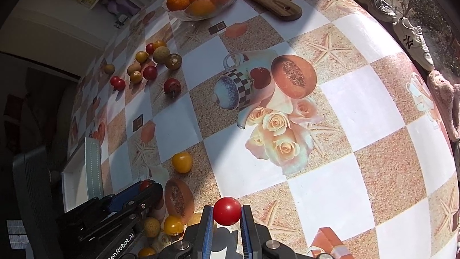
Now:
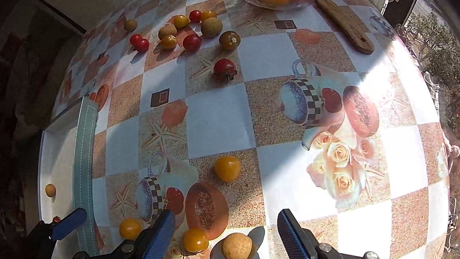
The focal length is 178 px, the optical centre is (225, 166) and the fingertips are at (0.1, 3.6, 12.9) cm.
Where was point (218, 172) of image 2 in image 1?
[175, 167]
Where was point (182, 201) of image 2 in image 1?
[161, 197]
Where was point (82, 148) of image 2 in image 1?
[93, 176]
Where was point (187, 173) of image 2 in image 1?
[162, 175]
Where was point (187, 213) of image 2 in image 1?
[167, 206]
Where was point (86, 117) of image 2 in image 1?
[91, 153]
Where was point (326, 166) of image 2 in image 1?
[264, 138]
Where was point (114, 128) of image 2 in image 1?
[113, 155]
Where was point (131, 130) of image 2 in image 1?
[124, 153]
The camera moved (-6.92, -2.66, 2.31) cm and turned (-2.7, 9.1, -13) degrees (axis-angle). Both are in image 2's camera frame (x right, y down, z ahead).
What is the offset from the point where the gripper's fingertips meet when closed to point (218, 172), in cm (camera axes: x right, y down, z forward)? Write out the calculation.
Match in image 1: (175, 167)
Lens distortion: small
With the camera's turn undone = (175, 167) rotated by (2.7, -9.1, 13) degrees = (145, 143)
Shift in x = 145 - 218 = -73 px
Pixels from centre = 145 - 225 = -80 px
Depth = (focal length * move right - pixels from centre * move ahead) / shift = (178 * (-6.92) - (-80) * 2.31) / (-73) = (-1231.76 - (-184.8)) / (-73) = -1046.96 / (-73) = 14.3 cm
Right of the camera = (x - centre x) * depth / focal length = (218 - 225) * 14.3 / 178 = -0.6 cm
Down from the camera = (y - centre y) * depth / focal length = (172 - 166) * 14.3 / 178 = 0.5 cm
Offset = (right, down, depth) - fingertips = (-0.6, 0.5, 14.3) - (0.1, 3.6, 12.9) = (-0.7, -3.1, 1.4) cm
Between the fingers? no
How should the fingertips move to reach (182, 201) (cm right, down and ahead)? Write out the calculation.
Match in image 1: (161, 197)
Lens distortion: small
With the camera's turn undone = (161, 197) rotated by (2.7, -9.1, 13) degrees = (123, 171)
Shift in x = 123 - 182 = -59 px
Pixels from centre = 123 - 225 = -102 px
Depth = (focal length * move right - pixels from centre * move ahead) / shift = (178 * (-6.92) - (-102) * 2.31) / (-59) = (-1231.76 - (-235.62)) / (-59) = -996.14 / (-59) = 16.9 cm
Right of the camera ~ -4.3 cm
Down from the camera ~ 3.4 cm
Offset = (right, down, depth) - fingertips = (-4.3, 3.4, 16.9) - (0.1, 3.6, 12.9) = (-4.4, -0.2, 4.0) cm
Between the fingers? no
